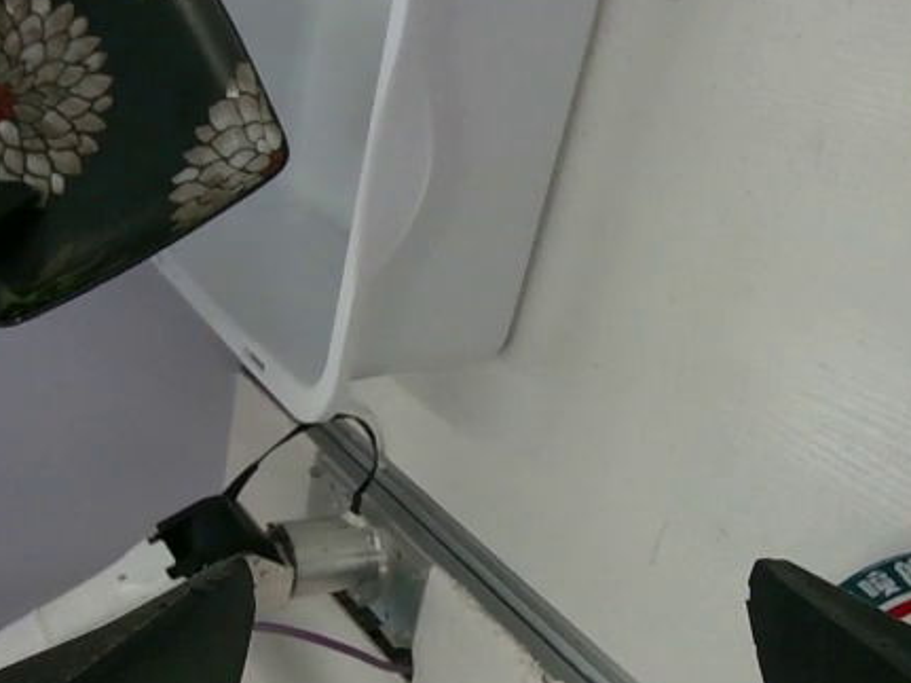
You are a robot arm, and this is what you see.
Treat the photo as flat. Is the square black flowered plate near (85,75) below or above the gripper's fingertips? above
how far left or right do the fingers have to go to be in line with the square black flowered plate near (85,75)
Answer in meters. 0.219 to the left
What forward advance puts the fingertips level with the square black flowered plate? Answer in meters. 0.360
